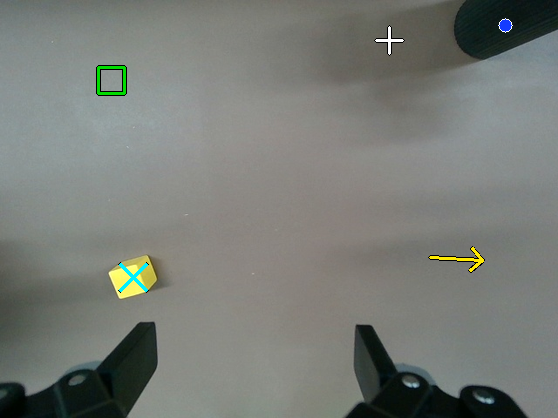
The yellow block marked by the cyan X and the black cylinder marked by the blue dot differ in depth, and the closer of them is the black cylinder.
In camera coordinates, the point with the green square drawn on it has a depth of 0.526 meters.
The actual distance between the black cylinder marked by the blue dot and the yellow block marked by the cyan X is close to 0.616 meters.
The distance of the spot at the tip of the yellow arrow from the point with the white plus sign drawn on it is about 0.399 meters.
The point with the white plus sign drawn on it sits 0.513 meters from the camera.
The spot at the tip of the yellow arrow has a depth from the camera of 0.580 meters.
